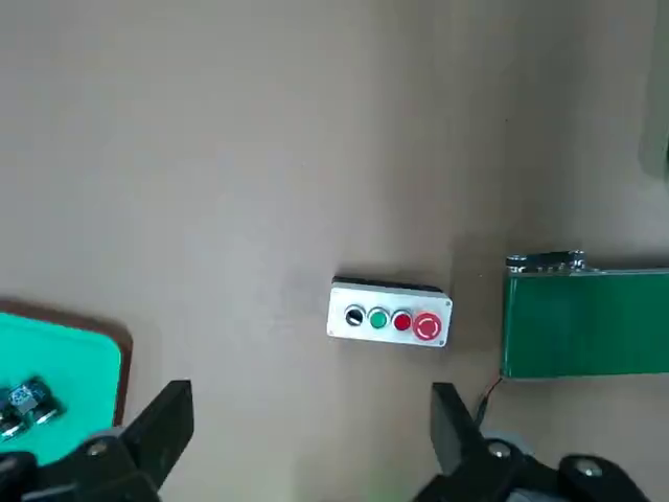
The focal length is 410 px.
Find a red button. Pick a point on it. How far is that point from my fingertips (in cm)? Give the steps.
Where the fingertips would meet: at (314, 388), depth ≈ 15.6 cm
Red button: at (425, 324), depth ≈ 55.1 cm
Forward = object depth − fingertip depth = 55.1 − 15.6 = 39.5 cm
Right of the fingertips ≈ 13.0 cm
Down from the fingertips ≈ 4.2 cm
Distance = √(forward² + right² + down²) = √(39.5² + 13.0² + 4.2²) = 41.8 cm
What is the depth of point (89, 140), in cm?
58.4
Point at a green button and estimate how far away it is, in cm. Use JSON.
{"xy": [377, 319], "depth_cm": 55.7}
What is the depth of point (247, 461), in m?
0.685
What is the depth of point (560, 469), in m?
0.095
